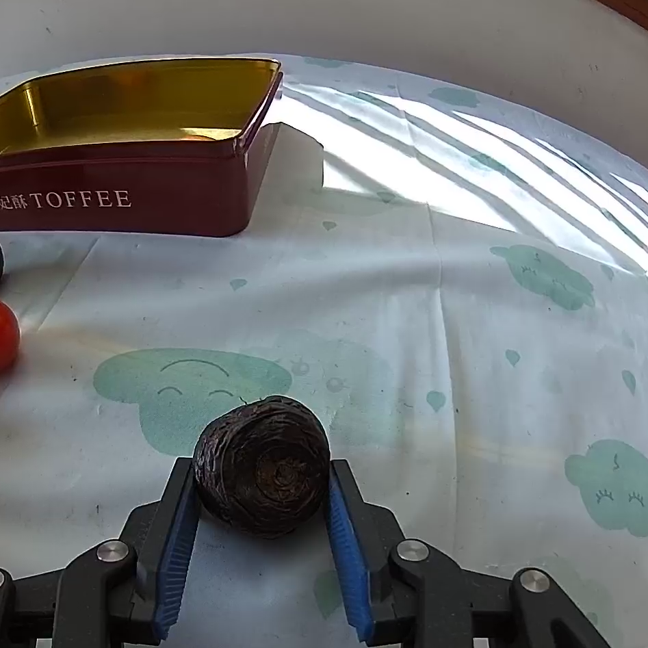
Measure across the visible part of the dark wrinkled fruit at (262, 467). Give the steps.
Actual size: about 3.7 cm
Edge pixels: (241, 405), (285, 533)
Apparent size = sqrt((285 - 241)^2 + (533 - 405)^2) = 135 px
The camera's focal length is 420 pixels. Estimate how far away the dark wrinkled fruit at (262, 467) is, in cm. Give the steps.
Depth = focal length * actual size / apparent size = 420 * 3.7 / 135 = 11.5 cm
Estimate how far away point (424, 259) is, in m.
0.19
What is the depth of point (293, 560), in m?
0.11
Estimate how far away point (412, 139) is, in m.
0.29
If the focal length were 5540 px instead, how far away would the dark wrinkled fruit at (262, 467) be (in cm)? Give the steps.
Depth = focal length * actual size / apparent size = 5540 * 3.7 / 135 = 151.8 cm
